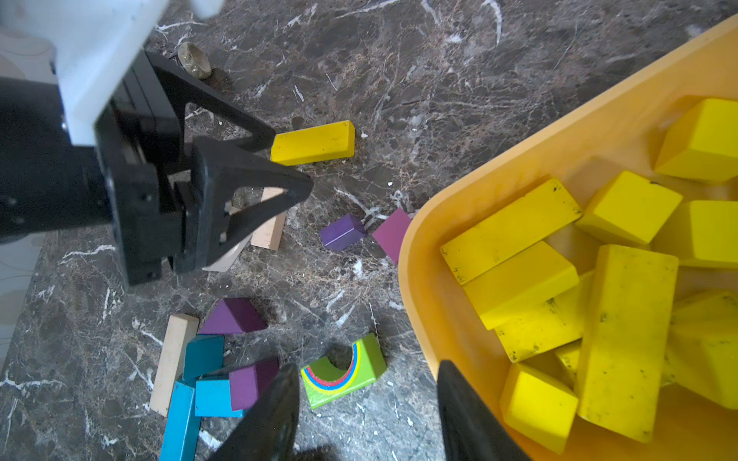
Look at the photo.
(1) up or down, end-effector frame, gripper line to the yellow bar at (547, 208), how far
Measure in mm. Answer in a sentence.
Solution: You need 21 mm up.
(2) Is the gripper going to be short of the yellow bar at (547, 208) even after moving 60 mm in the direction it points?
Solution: yes
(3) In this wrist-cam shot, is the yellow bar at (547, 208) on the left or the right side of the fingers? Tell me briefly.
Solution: Right, no doubt.
